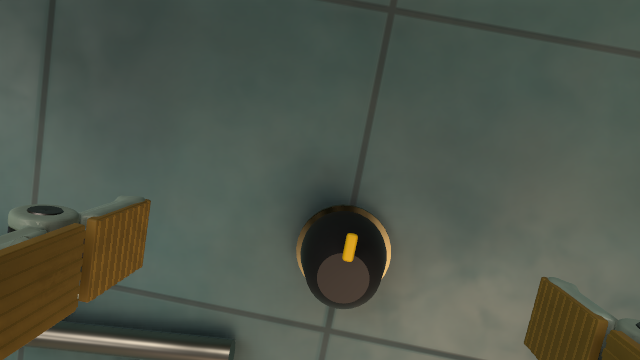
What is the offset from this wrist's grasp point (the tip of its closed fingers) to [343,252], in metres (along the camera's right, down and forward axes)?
(0.003, -0.009, -0.004)

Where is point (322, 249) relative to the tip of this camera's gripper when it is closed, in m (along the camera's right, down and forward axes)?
(-0.007, -0.009, 0.004)

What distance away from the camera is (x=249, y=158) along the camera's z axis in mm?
239

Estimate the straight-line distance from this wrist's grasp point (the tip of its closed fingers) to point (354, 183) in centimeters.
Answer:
5.8

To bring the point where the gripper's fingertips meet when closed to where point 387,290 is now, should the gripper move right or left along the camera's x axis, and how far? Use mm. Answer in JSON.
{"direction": "right", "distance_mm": 31}

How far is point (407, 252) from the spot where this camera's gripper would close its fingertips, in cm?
6.1

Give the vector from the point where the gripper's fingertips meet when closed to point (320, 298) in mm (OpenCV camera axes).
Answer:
(-7, 15, 8)

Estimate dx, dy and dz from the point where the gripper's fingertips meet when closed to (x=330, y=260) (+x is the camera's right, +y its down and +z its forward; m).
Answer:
(-0.003, -0.004, 0.000)

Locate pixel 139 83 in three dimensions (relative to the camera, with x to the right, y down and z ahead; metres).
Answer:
(-0.099, -0.053, 0.236)

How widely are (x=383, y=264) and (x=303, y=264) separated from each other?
3.9cm

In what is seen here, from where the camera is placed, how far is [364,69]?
0.750 ft

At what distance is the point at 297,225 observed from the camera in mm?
242

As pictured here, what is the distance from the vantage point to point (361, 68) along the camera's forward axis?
229mm

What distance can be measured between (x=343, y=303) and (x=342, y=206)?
0.180 feet

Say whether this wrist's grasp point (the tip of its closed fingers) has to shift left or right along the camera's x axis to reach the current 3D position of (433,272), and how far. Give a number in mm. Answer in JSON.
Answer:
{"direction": "right", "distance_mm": 56}

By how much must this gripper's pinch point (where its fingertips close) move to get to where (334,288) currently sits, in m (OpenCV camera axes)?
(-0.001, 0.009, 0.002)

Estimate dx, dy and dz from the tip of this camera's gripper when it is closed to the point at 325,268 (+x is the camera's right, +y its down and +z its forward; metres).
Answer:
(-0.005, -0.001, 0.001)

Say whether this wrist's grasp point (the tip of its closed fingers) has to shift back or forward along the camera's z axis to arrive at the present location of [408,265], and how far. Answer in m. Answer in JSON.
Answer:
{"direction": "forward", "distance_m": 0.046}

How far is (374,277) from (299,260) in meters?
0.05

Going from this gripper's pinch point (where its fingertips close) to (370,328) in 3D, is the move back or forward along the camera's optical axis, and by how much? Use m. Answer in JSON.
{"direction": "forward", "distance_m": 0.052}
